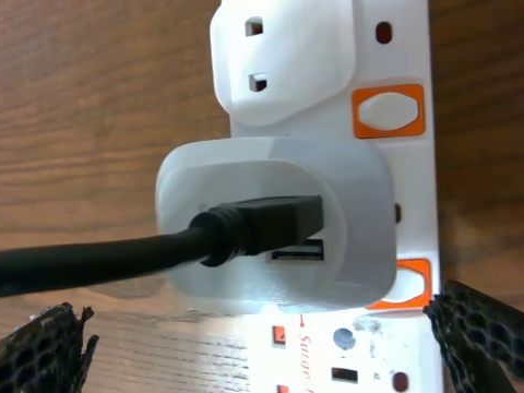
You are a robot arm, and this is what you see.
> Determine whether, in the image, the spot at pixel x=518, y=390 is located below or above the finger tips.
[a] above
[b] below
b
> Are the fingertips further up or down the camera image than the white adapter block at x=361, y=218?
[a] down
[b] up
a
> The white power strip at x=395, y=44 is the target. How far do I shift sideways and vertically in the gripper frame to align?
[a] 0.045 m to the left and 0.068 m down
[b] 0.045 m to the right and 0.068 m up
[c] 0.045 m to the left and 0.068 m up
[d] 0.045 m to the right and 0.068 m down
b
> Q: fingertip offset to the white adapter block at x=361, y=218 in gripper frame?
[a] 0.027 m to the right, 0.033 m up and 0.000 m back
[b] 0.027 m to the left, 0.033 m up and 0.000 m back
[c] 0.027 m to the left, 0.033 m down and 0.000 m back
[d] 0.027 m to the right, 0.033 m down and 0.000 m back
a
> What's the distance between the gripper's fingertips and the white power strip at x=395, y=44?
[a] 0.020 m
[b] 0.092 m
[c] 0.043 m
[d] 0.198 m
b
